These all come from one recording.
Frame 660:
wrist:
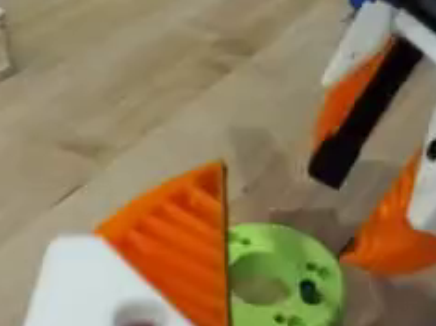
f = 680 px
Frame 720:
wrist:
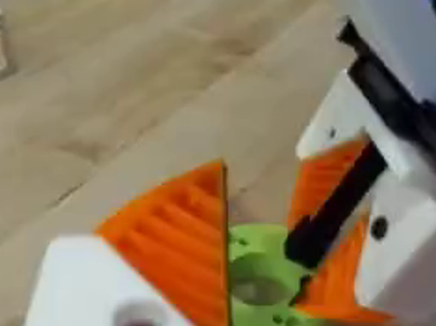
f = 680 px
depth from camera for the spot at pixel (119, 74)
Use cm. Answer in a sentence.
Its depth is about 56.1 cm.

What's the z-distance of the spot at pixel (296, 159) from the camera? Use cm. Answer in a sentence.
It's roughly 46.7 cm from the lens.

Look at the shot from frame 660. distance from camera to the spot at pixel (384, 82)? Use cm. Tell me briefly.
32.6 cm or so.

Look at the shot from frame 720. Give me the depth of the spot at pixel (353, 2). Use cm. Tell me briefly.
Estimated at 22.7 cm.

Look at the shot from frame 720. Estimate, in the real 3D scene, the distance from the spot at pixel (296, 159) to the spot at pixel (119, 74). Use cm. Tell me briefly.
Around 18.0 cm.

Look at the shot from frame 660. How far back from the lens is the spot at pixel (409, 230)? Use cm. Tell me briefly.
27.1 cm, roughly.

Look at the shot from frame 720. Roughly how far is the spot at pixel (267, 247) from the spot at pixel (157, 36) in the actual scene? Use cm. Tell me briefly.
Around 30.1 cm, point to point.

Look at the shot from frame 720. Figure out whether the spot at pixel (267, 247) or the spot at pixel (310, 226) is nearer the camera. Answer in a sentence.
The spot at pixel (310, 226) is nearer the lens.

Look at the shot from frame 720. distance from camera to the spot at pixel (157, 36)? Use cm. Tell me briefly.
61.4 cm, roughly.

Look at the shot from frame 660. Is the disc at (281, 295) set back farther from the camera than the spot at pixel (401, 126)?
No.

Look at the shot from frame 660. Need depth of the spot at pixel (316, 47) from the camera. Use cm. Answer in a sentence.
The spot at pixel (316, 47) sits about 59.4 cm away.

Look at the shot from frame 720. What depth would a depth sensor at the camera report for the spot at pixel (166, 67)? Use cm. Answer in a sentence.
I'd estimate 56.8 cm.

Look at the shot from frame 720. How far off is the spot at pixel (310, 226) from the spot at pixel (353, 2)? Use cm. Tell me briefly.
12.6 cm or so.

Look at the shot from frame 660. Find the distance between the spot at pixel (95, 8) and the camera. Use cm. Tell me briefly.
Somewhere near 66.1 cm.

